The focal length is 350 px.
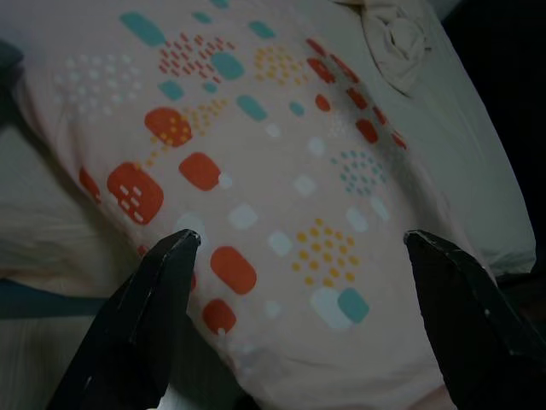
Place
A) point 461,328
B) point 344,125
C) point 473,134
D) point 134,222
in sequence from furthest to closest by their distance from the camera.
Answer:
point 473,134 > point 344,125 > point 134,222 > point 461,328

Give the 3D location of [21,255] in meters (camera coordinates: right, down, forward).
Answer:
(-0.220, 0.046, 0.297)

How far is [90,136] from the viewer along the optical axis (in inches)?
9.88

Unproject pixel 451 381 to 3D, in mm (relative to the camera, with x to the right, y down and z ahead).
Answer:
(41, 42, 80)

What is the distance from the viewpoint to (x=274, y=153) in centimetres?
29.4

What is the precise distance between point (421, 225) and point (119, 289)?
0.333 m

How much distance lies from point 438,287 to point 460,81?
3.391 feet

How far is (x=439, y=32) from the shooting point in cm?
106.5

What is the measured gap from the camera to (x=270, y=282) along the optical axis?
0.845 feet

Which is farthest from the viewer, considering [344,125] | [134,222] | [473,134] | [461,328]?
[473,134]

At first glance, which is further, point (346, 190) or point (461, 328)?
point (346, 190)

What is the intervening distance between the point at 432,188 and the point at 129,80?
0.336 m

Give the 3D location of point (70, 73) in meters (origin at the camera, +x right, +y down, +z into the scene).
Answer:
(-0.154, -0.097, 0.257)

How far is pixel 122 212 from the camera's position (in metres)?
0.250

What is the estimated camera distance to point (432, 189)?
404 millimetres

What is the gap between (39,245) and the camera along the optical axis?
0.294m

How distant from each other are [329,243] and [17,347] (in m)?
0.569

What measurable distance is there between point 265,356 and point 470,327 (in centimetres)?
19.4

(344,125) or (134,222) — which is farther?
(344,125)

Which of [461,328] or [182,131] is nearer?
[461,328]

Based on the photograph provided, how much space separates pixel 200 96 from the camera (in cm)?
28.5

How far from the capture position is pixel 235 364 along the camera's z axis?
0.243 meters

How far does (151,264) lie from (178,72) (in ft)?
0.796
